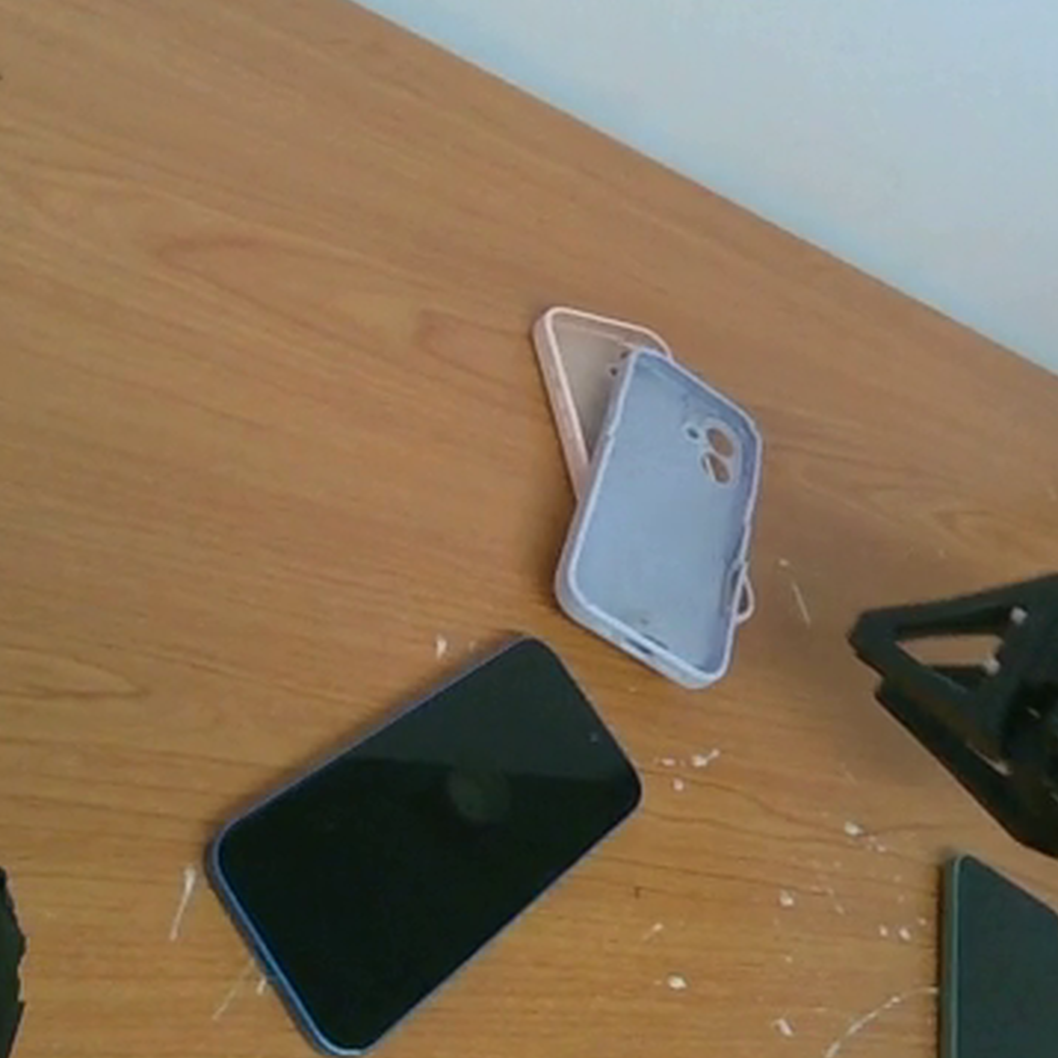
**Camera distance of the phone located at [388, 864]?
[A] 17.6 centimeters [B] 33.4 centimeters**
B

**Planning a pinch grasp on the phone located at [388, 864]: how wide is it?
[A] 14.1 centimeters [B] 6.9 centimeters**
B

